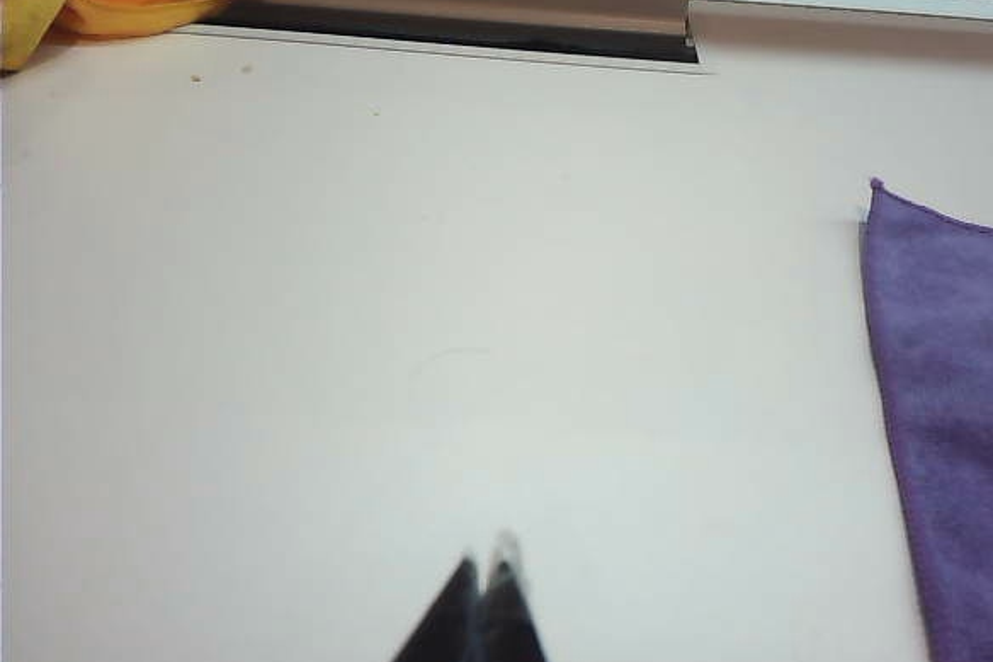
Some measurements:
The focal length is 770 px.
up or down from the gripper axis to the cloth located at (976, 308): down
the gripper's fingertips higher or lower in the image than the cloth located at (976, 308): lower
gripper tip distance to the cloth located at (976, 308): 30 cm
